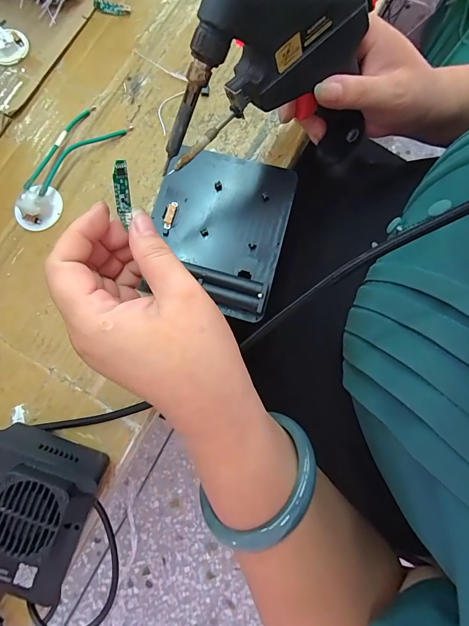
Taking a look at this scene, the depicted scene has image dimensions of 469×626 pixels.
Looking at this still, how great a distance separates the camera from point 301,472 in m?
0.20

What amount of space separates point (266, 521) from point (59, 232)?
0.843 ft

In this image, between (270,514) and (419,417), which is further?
(270,514)

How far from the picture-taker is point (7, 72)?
28.5cm

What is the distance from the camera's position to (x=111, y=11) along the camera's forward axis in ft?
1.00

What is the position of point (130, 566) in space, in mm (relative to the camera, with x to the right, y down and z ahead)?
(-278, 615, 954)

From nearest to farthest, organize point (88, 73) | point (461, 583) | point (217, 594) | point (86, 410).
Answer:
point (461, 583) → point (86, 410) → point (88, 73) → point (217, 594)

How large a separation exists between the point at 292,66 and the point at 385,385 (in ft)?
0.59

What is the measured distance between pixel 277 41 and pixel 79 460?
281mm

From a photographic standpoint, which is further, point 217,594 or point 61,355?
point 217,594

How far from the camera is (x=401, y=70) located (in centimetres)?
22.7

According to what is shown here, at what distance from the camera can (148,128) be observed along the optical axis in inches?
11.65

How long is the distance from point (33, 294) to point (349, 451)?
1.022ft

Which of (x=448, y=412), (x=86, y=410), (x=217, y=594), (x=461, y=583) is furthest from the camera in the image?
(x=217, y=594)

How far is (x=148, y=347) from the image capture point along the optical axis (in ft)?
0.51

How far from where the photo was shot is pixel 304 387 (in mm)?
404

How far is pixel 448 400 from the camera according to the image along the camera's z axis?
16.3cm

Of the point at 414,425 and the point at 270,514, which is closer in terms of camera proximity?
the point at 414,425

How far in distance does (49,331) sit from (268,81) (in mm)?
241

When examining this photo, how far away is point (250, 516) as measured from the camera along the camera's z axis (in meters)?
0.19

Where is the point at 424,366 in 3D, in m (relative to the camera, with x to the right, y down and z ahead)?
(0.083, 0.020, 0.175)

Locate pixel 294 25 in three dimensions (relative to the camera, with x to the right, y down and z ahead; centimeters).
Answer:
(3.1, -15.6, 17.0)

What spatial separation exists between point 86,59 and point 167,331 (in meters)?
0.32
